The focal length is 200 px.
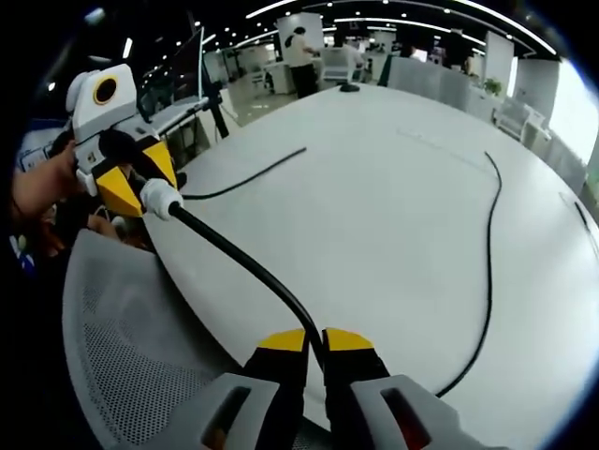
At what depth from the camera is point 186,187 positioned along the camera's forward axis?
1.324 ft

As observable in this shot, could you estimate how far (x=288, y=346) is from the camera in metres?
0.08

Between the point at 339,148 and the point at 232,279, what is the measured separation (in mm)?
341

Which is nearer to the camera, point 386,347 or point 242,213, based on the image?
point 386,347

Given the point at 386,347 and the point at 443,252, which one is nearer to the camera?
the point at 386,347

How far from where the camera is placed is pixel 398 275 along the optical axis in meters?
0.22

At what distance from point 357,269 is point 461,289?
5.85 inches

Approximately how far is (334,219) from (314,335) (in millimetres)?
200

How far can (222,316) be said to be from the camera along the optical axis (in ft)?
0.71

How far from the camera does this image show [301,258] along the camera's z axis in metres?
0.26

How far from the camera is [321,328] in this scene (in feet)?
0.65

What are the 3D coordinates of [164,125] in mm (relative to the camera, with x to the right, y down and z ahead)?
(-392, -293, 372)

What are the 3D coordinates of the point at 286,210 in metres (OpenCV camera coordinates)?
(-0.034, -0.036, 0.310)

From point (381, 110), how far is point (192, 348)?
0.79 m

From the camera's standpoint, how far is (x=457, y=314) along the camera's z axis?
17.6 centimetres

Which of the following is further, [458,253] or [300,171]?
[300,171]

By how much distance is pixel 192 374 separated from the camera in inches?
6.14
